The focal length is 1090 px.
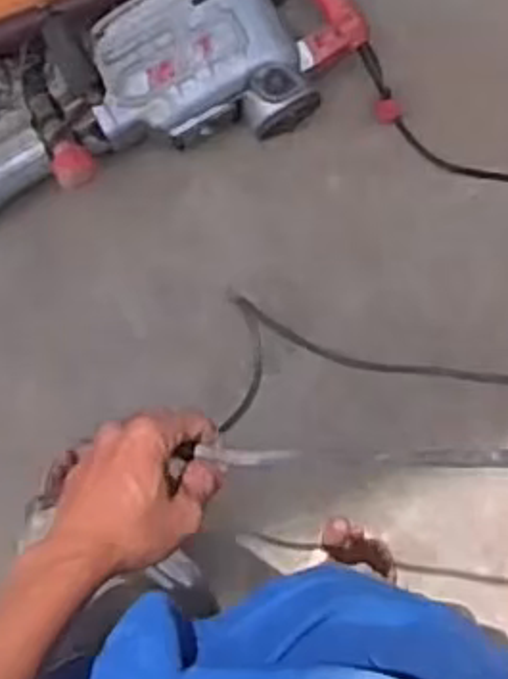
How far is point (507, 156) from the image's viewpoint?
4.648 feet

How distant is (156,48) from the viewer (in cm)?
130.1

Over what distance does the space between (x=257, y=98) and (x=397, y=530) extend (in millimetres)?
560

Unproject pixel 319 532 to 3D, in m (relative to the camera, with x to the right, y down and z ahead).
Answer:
(0.080, 0.241, 1.359)

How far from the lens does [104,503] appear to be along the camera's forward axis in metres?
0.580

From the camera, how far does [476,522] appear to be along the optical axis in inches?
54.48

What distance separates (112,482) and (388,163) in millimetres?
872

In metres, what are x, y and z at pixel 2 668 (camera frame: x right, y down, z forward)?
(-0.118, 0.155, 0.502)

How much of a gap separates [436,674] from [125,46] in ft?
3.092

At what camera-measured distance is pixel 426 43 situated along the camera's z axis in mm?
1446

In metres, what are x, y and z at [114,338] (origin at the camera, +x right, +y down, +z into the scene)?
(-0.183, -0.001, 1.407)

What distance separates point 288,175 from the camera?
1373 millimetres

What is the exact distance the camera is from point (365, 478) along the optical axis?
4.554 ft

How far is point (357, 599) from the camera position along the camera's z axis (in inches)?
24.02

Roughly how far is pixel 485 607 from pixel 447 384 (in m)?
0.281

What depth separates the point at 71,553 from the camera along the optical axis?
21.91 inches
